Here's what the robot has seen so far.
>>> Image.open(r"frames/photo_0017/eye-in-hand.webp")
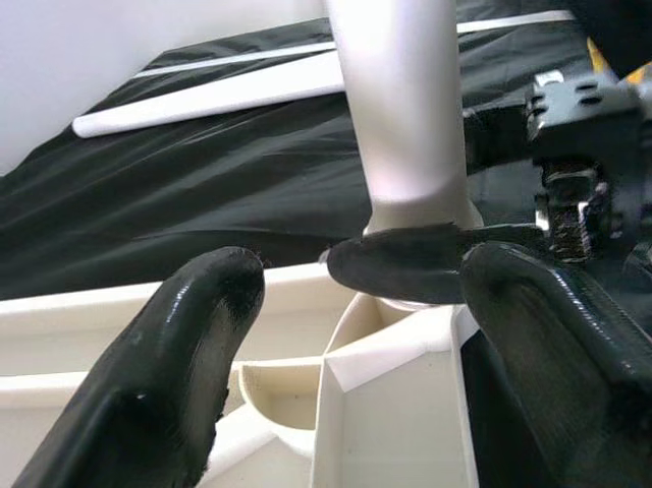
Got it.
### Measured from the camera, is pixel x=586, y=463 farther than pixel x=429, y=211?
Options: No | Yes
No

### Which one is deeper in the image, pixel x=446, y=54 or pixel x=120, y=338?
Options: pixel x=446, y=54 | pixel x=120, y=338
pixel x=446, y=54

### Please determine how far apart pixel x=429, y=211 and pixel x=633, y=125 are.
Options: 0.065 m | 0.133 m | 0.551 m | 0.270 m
0.065 m

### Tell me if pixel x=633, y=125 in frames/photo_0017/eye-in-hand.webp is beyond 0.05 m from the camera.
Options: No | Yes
Yes

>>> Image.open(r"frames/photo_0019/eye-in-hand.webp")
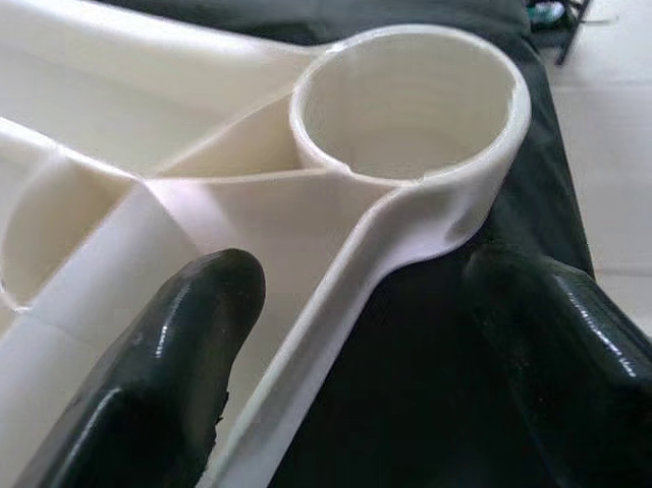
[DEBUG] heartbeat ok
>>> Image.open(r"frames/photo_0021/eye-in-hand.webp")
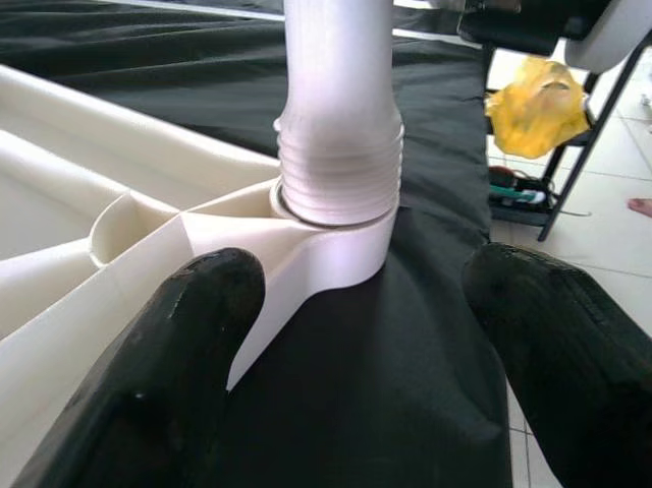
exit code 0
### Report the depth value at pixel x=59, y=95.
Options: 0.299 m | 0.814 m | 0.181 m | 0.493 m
0.299 m

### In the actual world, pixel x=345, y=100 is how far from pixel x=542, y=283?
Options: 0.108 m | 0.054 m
0.108 m

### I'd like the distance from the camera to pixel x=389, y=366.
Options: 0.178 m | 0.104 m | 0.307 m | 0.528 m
0.178 m

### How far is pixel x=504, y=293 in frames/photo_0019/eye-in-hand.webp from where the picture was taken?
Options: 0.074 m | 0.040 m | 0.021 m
0.074 m

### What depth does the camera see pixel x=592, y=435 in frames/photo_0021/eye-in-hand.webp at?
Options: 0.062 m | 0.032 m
0.062 m

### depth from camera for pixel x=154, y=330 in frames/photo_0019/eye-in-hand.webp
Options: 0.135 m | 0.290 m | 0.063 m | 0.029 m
0.063 m

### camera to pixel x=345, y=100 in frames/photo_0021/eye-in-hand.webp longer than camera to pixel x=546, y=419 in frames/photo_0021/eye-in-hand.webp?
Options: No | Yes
Yes

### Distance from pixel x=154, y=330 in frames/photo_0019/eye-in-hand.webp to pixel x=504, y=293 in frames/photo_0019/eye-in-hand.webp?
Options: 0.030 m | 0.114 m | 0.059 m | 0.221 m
0.059 m

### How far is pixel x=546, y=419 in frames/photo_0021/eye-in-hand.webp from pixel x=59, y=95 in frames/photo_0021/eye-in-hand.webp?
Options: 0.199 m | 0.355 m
0.355 m

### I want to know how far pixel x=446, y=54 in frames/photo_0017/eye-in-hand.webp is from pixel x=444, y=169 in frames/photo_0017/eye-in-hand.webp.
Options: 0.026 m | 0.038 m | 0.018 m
0.038 m

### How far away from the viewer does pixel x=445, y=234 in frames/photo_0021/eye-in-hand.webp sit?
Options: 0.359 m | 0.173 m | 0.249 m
0.249 m

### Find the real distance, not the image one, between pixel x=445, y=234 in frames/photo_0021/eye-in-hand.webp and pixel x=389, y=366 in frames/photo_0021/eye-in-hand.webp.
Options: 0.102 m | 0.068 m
0.102 m

